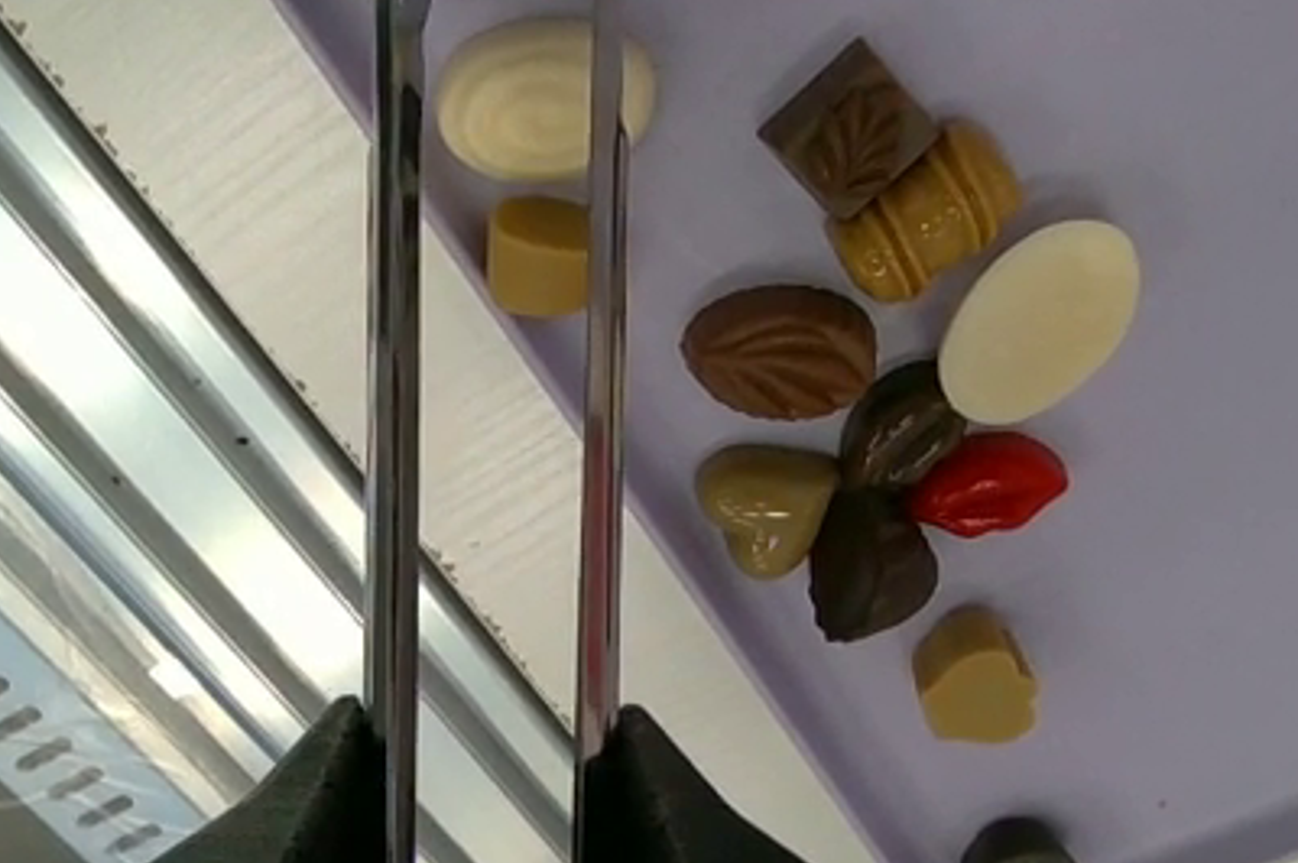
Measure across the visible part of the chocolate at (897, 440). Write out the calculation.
Real span ≈ 1.9 cm
Edge pixels: (868, 391), (919, 478)
Span in the image = √((919 - 868)² + (478 - 391)²) = 101 px
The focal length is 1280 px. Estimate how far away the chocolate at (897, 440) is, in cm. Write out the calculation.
Depth = focal length · real span / span in the image = 1280 · 1.9 / 101 = 24.1 cm
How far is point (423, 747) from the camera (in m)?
0.31
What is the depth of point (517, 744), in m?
0.31
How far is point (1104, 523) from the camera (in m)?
0.26
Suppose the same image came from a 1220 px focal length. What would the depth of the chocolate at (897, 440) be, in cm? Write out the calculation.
Depth = focal length · real span / span in the image = 1220 · 1.9 / 101 = 23.0 cm
